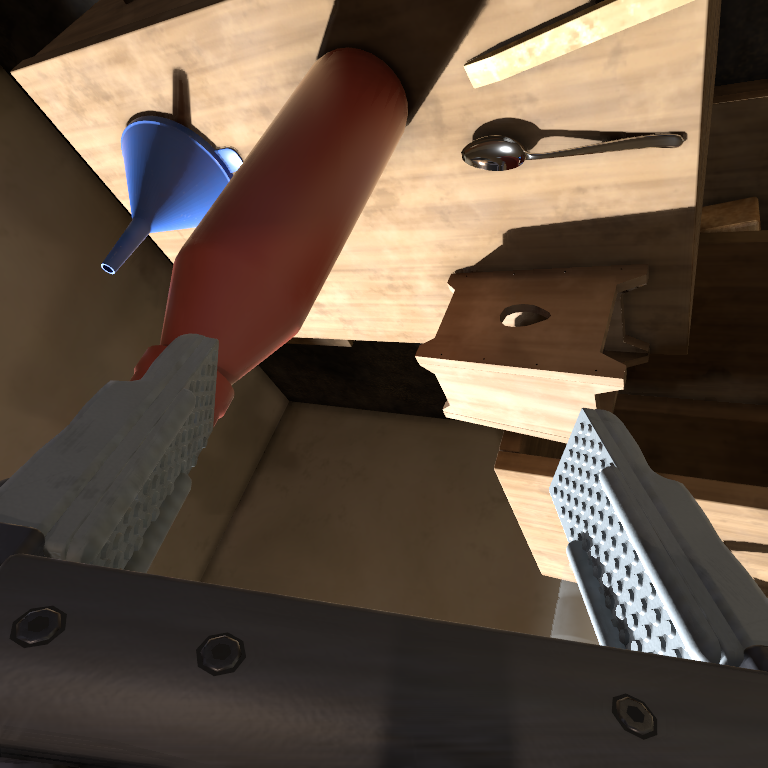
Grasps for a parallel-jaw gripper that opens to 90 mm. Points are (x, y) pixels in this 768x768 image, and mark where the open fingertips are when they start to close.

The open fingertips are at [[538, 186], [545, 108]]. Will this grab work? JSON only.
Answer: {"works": true}

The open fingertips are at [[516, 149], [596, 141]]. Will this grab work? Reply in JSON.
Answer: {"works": false, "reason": "slips"}

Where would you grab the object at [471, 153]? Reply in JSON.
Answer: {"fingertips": [[547, 127], [547, 164]]}

